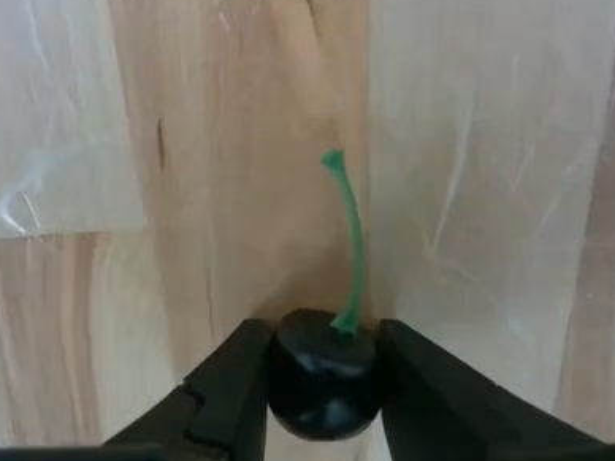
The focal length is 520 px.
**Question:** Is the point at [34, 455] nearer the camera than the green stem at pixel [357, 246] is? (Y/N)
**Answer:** Y.

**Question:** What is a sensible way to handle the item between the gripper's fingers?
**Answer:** Hold it gently by its round body so the thin part on top doesn't get bent.

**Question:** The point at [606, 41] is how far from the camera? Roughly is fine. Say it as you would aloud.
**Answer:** Ninety-six millimetres.

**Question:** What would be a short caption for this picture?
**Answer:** Gripper holding a dark cherry

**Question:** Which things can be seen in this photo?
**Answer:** A dark cherry with a green stem, two black gripper fingers, and a wooden surface partly covered by clear, shiny strips.

